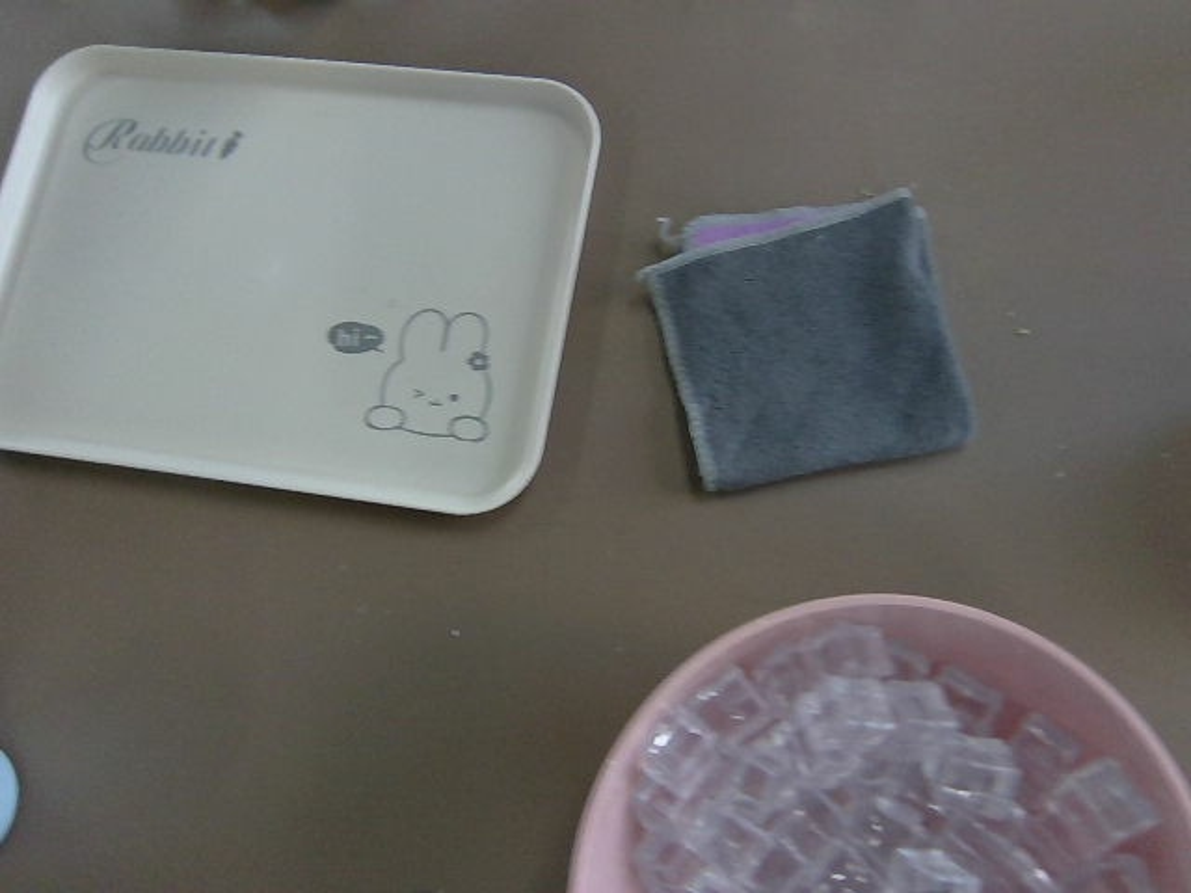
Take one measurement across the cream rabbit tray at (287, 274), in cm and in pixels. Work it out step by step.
Real span ≈ 22.8 cm
Edges: (254, 482), (314, 62)
Span in pixels = sqrt((314 - 254)^2 + (482 - 62)^2) = 424 px
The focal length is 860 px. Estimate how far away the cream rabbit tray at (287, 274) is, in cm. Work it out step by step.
Distance = focal length * real span / span in pixels = 860 * 22.8 / 424 = 46.2 cm
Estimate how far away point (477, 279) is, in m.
0.429
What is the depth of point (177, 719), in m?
0.403
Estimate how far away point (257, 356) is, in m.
0.435
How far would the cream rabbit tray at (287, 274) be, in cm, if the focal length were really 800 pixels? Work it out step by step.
Distance = focal length * real span / span in pixels = 800 * 22.8 / 424 = 43.0 cm
